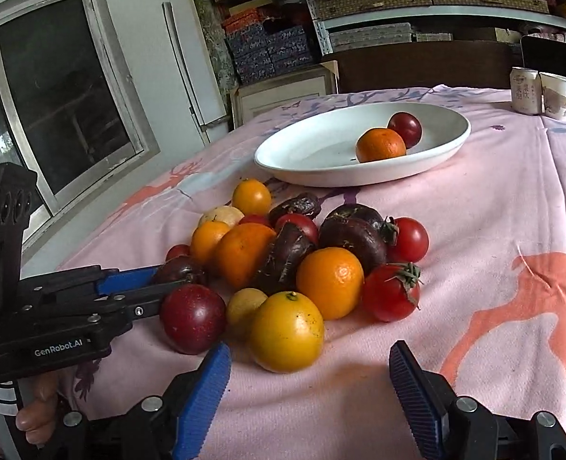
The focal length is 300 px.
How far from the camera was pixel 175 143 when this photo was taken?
1451mm

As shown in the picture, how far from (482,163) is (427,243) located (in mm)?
175

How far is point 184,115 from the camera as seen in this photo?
1.466 metres

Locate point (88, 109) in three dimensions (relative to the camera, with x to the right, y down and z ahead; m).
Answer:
(-0.961, -0.626, 1.135)

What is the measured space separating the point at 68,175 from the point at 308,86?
3.989 feet

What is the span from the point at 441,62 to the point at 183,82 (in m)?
1.280

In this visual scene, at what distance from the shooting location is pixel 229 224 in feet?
0.774

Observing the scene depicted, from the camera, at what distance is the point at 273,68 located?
5.016ft

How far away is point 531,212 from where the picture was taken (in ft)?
0.550

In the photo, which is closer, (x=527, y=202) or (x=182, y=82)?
(x=527, y=202)

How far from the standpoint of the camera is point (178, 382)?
3.29 inches

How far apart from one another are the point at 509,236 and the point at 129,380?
258 millimetres

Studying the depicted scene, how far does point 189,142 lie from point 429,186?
1.500 m

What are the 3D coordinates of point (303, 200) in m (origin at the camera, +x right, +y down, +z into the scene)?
(0.015, -0.022, 0.223)

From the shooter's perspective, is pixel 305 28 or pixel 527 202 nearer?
pixel 527 202

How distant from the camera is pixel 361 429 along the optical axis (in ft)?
0.293

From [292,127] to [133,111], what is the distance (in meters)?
1.261

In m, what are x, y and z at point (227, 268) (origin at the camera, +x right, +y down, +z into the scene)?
(-0.034, 0.023, 0.177)

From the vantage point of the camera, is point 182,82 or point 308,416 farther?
point 182,82

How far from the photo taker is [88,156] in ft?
3.853

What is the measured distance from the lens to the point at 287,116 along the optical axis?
696mm

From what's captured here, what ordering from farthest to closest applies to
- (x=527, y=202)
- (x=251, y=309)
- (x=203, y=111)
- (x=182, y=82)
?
(x=203, y=111)
(x=182, y=82)
(x=527, y=202)
(x=251, y=309)

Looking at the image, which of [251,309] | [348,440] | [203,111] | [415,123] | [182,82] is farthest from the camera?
[203,111]
